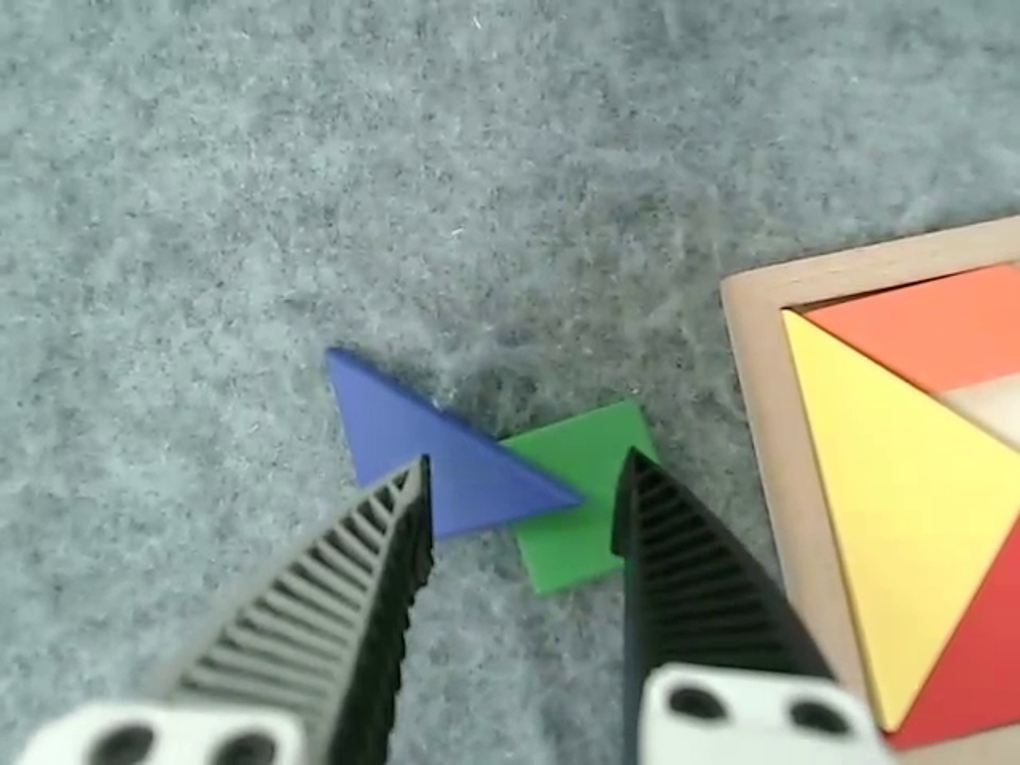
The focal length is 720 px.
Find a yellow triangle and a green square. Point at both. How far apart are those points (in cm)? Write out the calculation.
Yellow triangle: pixel (921, 486), depth ≈ 16.3 cm
Green square: pixel (582, 450), depth ≈ 16.1 cm
Gap in the image plane ≈ 7.7 cm
Depth gap = 16.3 - 16.1 = 0.2 cm
Total distance = √(gap in the image plane² + depth gap²) = √(7.7² + 0.2²) = 7.7 cm
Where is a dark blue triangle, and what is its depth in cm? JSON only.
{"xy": [483, 486], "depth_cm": 15.3}
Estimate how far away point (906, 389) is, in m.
0.16
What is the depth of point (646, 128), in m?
0.18
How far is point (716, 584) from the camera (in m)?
0.10
